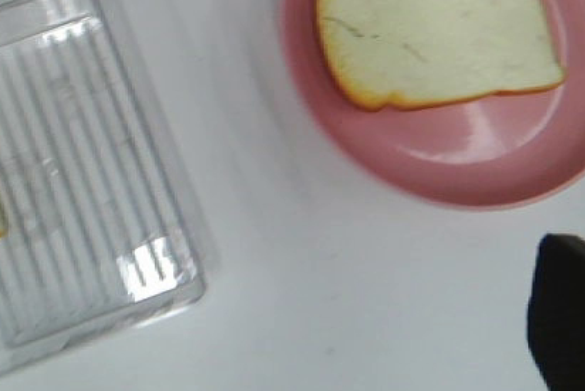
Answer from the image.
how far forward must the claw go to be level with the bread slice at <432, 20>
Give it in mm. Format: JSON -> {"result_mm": 298}
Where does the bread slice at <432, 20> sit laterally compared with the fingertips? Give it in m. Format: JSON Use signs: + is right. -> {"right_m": 0.112}
